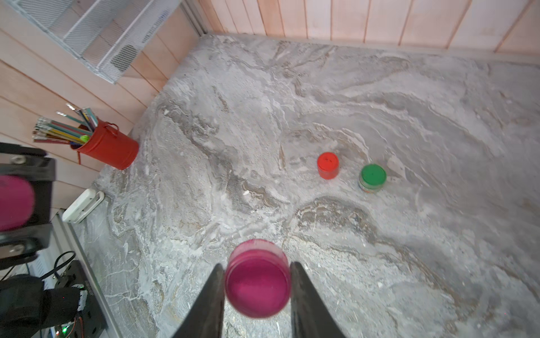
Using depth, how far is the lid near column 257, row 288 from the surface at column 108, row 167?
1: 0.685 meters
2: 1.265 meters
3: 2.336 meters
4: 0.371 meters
1
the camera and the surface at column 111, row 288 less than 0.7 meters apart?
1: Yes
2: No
1
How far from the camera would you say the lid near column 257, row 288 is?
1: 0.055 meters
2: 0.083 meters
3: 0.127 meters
2
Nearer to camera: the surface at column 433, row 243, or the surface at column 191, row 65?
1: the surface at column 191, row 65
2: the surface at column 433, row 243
2
